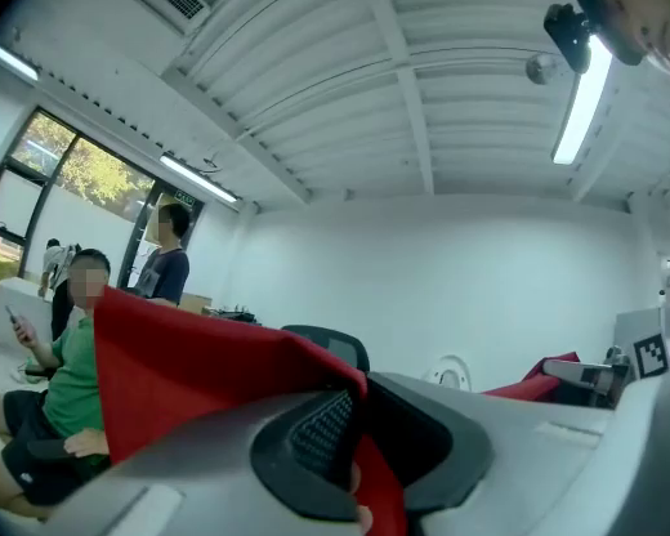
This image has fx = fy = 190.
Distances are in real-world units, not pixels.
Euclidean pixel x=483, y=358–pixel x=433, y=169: 6.4 feet
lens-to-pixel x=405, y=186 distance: 7.3 feet
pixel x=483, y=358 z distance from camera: 4.1 feet
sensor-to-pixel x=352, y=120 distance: 5.2 feet
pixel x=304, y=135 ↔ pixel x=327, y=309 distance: 6.3 feet
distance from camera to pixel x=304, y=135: 6.2 feet
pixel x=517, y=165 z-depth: 4.3 feet
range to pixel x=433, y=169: 6.0 feet
